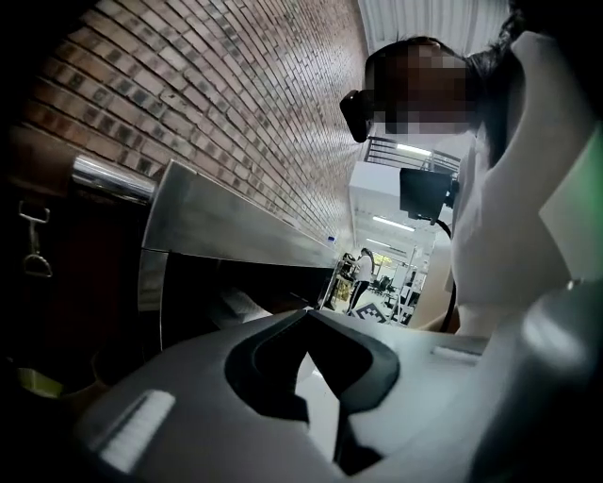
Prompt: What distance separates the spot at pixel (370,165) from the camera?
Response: roughly 2.43 meters

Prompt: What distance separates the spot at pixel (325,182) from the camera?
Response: roughly 1.57 meters

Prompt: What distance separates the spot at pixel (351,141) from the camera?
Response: roughly 1.97 meters

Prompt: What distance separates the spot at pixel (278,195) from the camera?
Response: roughly 0.93 meters

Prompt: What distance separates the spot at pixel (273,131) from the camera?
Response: roughly 0.69 meters

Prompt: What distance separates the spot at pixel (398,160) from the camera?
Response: roughly 2.58 meters

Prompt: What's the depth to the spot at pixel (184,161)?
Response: roughly 0.38 meters

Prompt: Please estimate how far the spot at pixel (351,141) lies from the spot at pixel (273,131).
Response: roughly 1.87 meters

